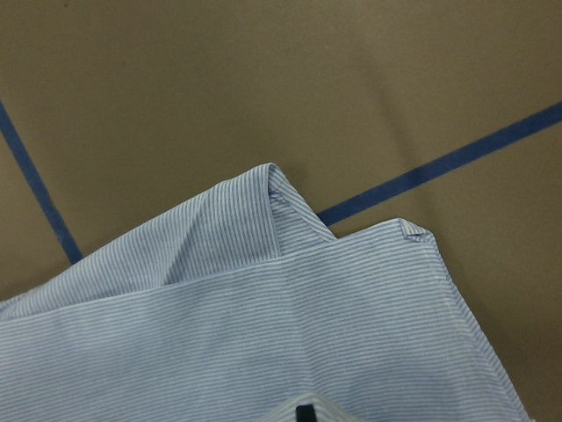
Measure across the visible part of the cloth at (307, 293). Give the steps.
True size: about 25.9 cm
Opposite edges: (30, 293), (457, 293)
Size in pixels = 457 - 30 = 427 px
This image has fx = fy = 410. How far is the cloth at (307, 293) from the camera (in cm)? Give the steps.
Distance from the camera = focal length * true size / size in pixels = 410 * 25.9 / 427 = 24.9 cm
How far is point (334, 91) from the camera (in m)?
0.231
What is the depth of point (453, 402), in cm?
22.7
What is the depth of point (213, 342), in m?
0.244
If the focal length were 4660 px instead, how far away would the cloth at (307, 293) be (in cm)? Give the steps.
Distance from the camera = focal length * true size / size in pixels = 4660 * 25.9 / 427 = 282.7 cm
